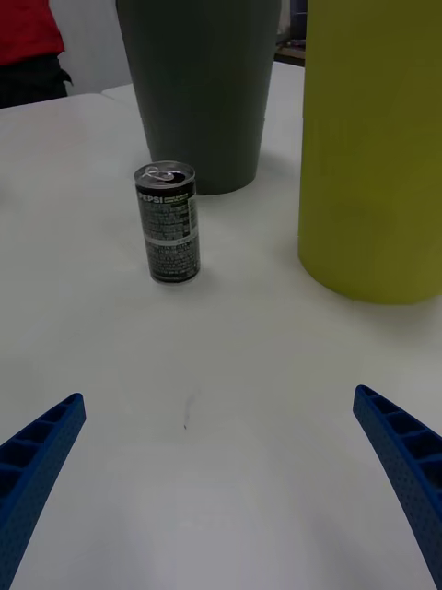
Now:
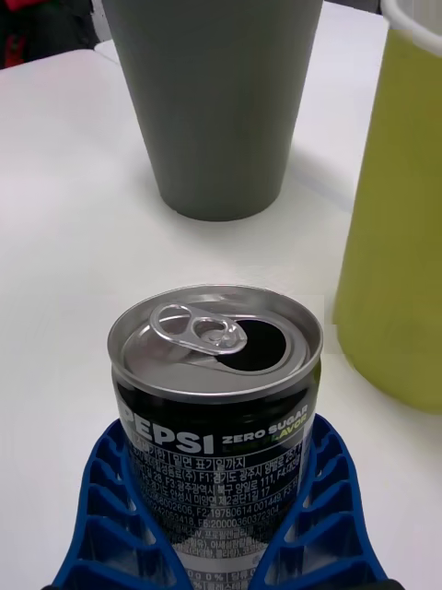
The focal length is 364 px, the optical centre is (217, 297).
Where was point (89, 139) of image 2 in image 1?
[96, 147]
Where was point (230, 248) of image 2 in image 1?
[213, 211]
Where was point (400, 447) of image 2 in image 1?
[351, 325]
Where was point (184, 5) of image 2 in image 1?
[178, 10]
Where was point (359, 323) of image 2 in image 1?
[313, 230]
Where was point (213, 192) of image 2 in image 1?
[199, 167]
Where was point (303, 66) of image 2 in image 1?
[266, 66]
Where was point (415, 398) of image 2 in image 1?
[362, 289]
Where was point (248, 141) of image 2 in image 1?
[226, 121]
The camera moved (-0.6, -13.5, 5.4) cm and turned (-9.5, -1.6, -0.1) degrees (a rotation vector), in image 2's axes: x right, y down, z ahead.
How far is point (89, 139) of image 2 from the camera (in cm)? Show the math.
Match in image 1: (96, 147)
Lens distortion: small
Without the rotation = (96, 147) rotated by (9.5, 1.6, 0.1) degrees = (97, 72)
Disparity in y = 72 - 139 = -67 px
Pixels from centre = 72 - 297 = -225 px
Depth = (focal length * move down - pixels from centre * move ahead) / disparity = (364 * (-13.5) - (-225) * 5.4) / (-67) = (-4914 - (-1215)) / (-67) = -3699 / (-67) = 55.2 cm
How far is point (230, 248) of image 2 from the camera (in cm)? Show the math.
Match in image 1: (213, 211)
Lens distortion: small
Without the rotation = (213, 211) rotated by (9.5, 1.6, 0.1) degrees = (223, 144)
Disparity in y = 144 - 248 = -104 px
Pixels from centre = 144 - 297 = -153 px
Depth = (focal length * move down - pixels from centre * move ahead) / disparity = (364 * (-13.5) - (-153) * 5.4) / (-104) = (-4914 - (-826.2)) / (-104) = -4087.8 / (-104) = 39.3 cm
